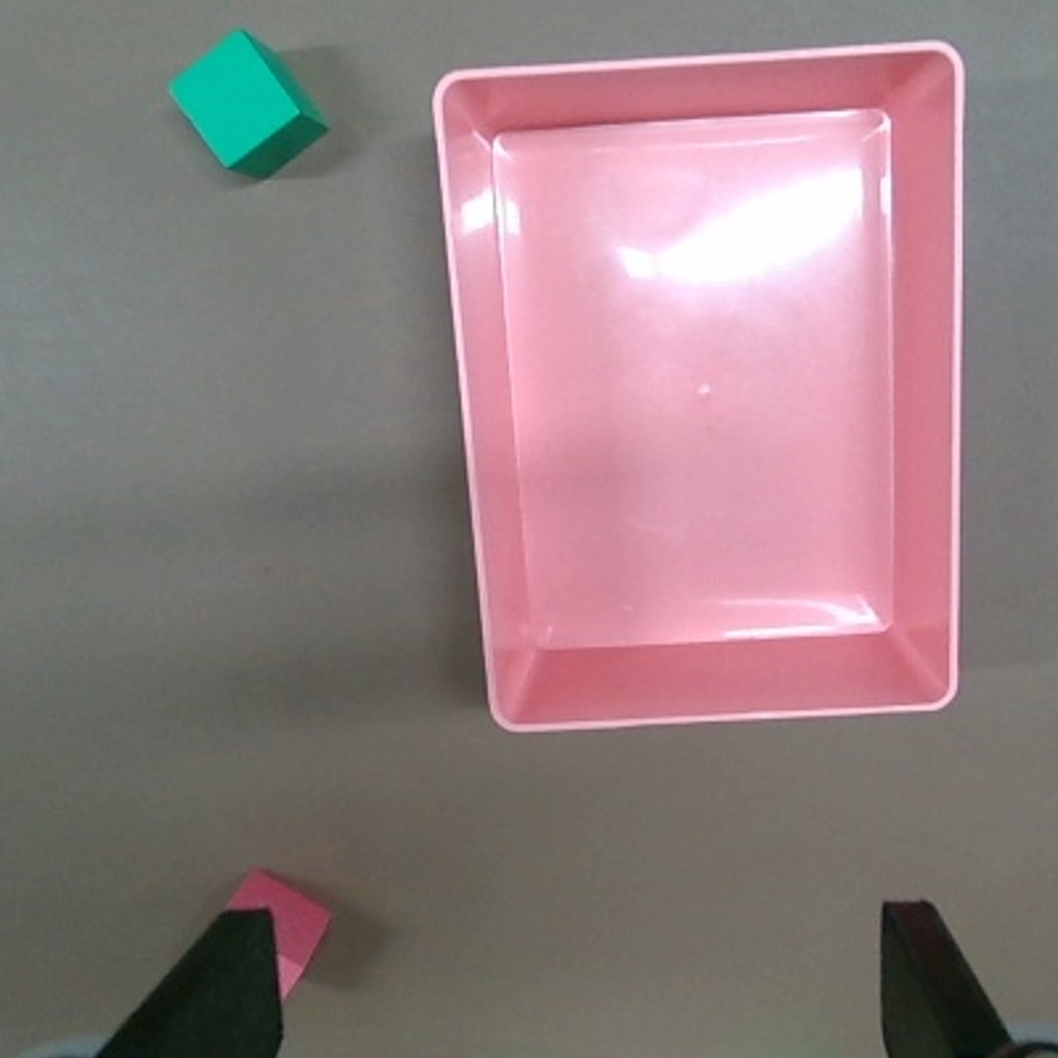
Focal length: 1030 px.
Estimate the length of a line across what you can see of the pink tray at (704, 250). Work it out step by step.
Physical span ≈ 32.5 cm
Edges: (696, 60), (731, 717)
Span in pixels = sqrt((731 - 696)^2 + (717 - 60)^2) = 658 px
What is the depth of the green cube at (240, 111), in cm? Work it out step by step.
Physical span ≈ 5.7 cm
Edges: (204, 141), (291, 72)
Span in pixels = sqrt((291 - 204)^2 + (141 - 72)^2) = 111 px
Distance from the camera = focal length * physical span / span in pixels = 1030 * 5.7 / 111 = 52.9 cm
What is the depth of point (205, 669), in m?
0.634
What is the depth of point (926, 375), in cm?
53.8
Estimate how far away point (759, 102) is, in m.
0.533
